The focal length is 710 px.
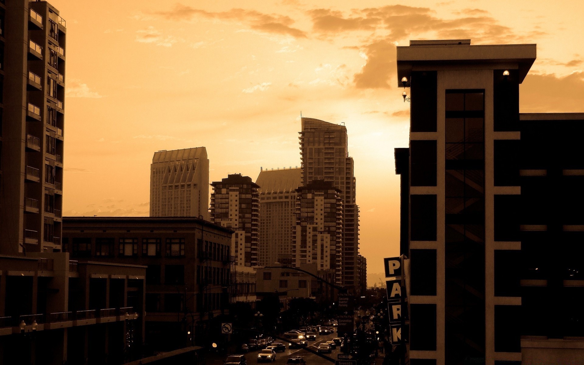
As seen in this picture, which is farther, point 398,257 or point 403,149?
point 403,149

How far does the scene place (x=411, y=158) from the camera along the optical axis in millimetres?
41406

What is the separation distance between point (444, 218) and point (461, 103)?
22.6 feet

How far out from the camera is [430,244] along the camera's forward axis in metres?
40.7

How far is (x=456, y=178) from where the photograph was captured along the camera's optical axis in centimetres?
4162

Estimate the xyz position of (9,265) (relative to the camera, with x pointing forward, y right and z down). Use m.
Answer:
(58.28, -23.19, 6.86)

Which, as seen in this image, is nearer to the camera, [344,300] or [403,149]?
[344,300]

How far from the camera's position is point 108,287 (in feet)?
250

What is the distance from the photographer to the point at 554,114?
138 feet

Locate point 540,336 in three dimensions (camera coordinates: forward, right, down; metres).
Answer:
(40.50, 14.22, 8.80)

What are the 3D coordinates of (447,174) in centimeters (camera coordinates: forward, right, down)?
(4175, 916, -47)

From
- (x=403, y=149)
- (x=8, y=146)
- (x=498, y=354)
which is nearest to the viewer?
(x=498, y=354)

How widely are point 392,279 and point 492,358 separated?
9933mm

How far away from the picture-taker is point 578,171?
41.5m

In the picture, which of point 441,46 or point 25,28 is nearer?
point 441,46

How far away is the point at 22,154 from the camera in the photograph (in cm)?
7606

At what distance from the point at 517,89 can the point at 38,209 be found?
5736 cm

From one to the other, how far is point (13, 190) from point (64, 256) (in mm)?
13103

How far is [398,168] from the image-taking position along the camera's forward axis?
65.1m

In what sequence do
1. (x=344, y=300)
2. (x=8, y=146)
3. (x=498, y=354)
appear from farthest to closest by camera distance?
(x=8, y=146), (x=344, y=300), (x=498, y=354)

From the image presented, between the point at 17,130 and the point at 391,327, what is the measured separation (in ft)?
154

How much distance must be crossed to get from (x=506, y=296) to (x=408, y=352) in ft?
24.0

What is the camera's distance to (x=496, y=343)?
39594 millimetres
